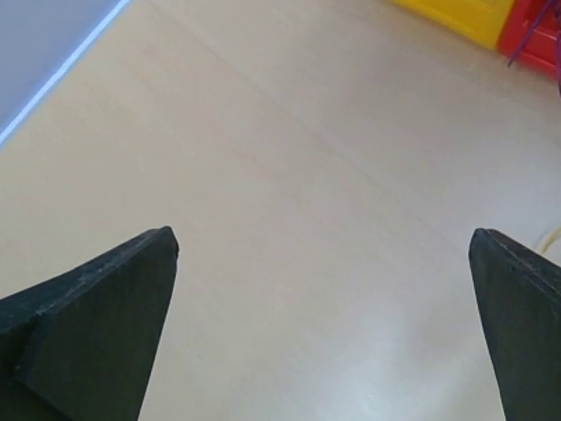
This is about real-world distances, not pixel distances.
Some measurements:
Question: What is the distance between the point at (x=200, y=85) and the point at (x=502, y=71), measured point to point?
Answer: ~25.4 centimeters

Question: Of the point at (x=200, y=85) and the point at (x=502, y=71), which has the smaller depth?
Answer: The point at (x=502, y=71)

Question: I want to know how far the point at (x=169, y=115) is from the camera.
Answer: ~48.4 centimeters

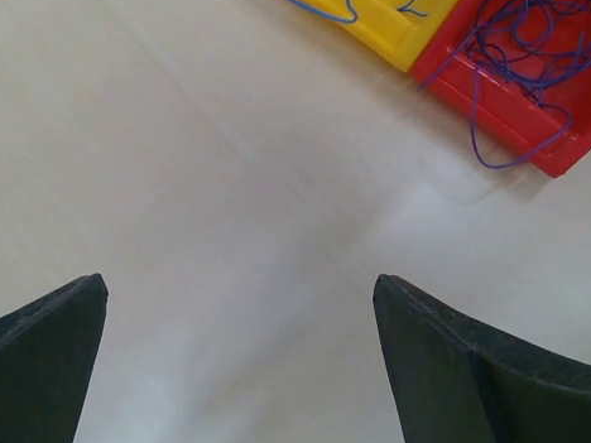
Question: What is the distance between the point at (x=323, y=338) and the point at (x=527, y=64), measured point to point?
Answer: ~24.9 centimeters

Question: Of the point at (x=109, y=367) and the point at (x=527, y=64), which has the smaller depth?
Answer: The point at (x=109, y=367)

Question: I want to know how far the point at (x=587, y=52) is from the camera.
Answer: ~37.9 centimeters

